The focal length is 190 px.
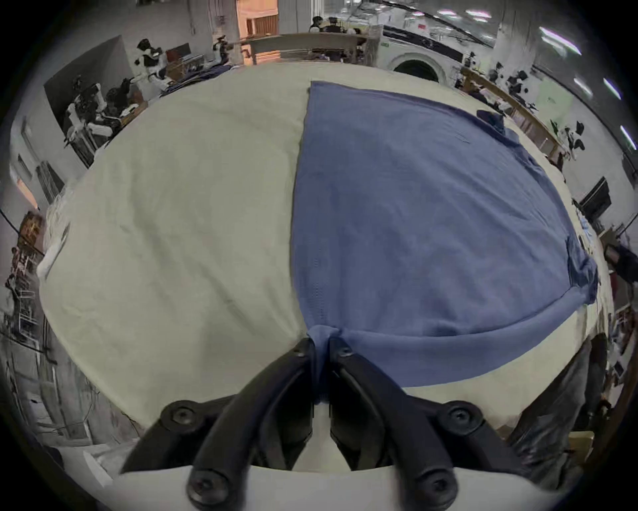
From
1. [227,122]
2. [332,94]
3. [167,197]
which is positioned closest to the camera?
[167,197]

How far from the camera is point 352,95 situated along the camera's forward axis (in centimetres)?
26.1

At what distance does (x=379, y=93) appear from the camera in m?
0.27

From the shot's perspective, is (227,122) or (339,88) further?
(339,88)

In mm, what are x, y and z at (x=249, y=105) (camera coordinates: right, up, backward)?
(-119, 259, -243)

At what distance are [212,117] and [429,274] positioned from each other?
0.39 m

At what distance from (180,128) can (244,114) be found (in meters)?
0.13

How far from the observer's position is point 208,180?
0.18 metres

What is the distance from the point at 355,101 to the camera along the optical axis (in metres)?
0.25

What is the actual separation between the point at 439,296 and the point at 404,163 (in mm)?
173

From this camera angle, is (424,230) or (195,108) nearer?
(424,230)

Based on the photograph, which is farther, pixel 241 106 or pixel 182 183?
pixel 241 106

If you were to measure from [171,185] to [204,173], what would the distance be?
0.05 m

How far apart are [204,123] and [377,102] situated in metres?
0.30

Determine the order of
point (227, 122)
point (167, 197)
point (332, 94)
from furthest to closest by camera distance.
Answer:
point (332, 94), point (227, 122), point (167, 197)

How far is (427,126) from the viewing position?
242 mm

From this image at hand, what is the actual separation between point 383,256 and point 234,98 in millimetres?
408

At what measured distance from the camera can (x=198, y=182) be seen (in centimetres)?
17.8

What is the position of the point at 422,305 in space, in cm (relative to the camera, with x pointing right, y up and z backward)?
(10.7, -5.1, -17.3)

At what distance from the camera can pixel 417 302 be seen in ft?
0.57

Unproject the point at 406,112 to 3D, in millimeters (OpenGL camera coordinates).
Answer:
(156, 255, -250)

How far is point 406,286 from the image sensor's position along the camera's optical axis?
17.8cm

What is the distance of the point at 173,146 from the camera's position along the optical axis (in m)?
0.20
